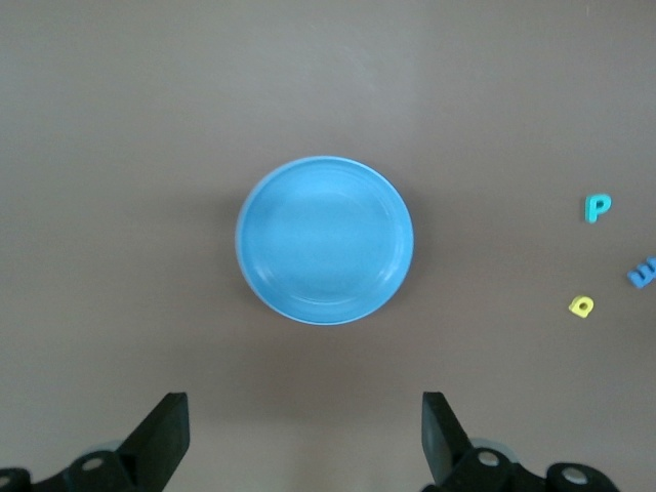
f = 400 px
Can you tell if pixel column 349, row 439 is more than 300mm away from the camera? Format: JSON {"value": true}
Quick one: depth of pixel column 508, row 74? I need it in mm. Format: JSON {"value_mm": 424}
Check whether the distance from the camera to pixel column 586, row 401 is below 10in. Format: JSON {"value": false}
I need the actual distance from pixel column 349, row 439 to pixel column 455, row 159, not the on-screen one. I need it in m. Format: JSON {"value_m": 0.398}
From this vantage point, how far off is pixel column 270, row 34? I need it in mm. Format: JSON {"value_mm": 408}
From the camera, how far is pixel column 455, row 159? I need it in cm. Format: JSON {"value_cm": 44.8}
